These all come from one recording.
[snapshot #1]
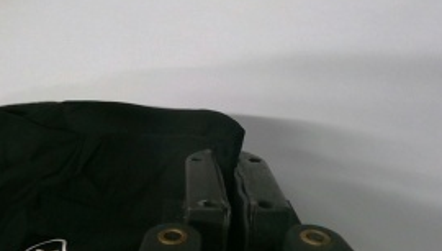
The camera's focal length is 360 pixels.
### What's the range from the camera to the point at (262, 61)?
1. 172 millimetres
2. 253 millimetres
1

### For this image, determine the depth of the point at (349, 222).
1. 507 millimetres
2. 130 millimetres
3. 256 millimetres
2

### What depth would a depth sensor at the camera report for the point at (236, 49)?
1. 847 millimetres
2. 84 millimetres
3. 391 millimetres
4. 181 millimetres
4

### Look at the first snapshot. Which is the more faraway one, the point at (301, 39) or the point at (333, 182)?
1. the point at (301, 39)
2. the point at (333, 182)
1

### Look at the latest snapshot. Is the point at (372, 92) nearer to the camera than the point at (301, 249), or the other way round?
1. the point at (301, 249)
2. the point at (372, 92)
1

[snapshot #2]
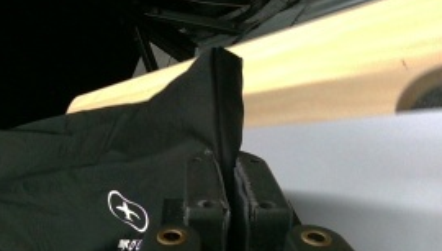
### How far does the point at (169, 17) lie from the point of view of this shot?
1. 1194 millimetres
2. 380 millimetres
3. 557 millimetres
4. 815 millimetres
1

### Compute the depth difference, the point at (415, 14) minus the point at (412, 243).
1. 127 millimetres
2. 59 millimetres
2

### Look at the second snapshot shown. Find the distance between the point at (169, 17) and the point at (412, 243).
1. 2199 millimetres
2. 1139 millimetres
2

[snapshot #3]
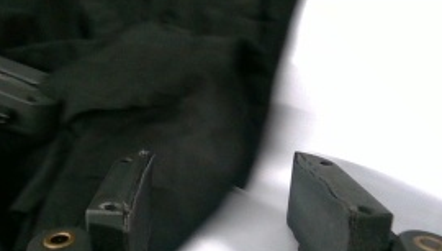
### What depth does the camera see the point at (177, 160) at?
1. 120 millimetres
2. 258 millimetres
1

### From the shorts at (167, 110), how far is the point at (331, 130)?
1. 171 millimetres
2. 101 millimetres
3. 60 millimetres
3

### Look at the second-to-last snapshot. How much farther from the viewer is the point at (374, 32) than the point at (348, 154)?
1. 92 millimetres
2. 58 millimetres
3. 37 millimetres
3

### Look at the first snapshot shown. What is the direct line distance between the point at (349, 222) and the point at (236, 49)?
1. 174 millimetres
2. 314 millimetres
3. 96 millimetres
3

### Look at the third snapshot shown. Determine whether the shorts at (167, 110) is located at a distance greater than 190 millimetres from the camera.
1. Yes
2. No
2

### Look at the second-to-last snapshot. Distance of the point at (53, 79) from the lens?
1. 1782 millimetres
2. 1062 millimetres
2

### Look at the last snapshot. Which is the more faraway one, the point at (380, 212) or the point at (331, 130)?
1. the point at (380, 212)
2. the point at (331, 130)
2

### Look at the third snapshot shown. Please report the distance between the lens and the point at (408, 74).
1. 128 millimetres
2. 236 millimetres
1

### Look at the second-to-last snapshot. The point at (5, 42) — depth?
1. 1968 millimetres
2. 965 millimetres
2

